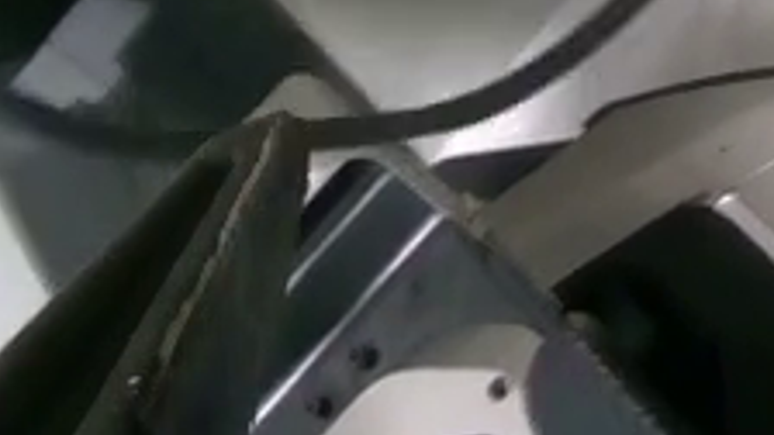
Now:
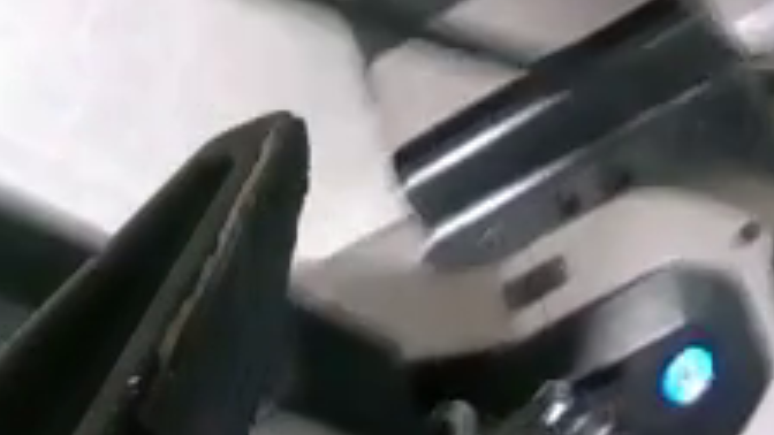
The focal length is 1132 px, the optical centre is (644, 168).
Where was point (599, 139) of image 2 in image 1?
[336, 327]
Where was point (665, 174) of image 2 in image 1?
[405, 351]
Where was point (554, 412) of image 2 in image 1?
out of view
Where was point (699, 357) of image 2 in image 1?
out of view
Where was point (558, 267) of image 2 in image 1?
out of view
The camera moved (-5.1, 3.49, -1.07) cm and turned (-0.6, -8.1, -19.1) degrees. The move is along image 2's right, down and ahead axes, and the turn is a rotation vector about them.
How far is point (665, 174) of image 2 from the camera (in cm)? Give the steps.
Same point in image 1: (405, 351)
Lens distortion: small
Without the rotation = (405, 351) rotated by (0.6, 8.1, 19.1) degrees = (522, 275)
Disparity in x = 522 − 665 = -143 px
Pixels from centre = 522 − 644 = -122 px
Depth = (focal length × move right − pixels from centre × move ahead) ÷ disparity = (1132 × (-5.1) − (-122) × (-1.07)) ÷ (-143) = (-5773.2 − 130.54) ÷ (-143) = -5903.74 ÷ (-143) = 41.3 cm
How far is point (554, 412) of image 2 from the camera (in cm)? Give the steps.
Same point in image 1: out of view, so can't triangulate
Depth by eye ≈ 38.1 cm
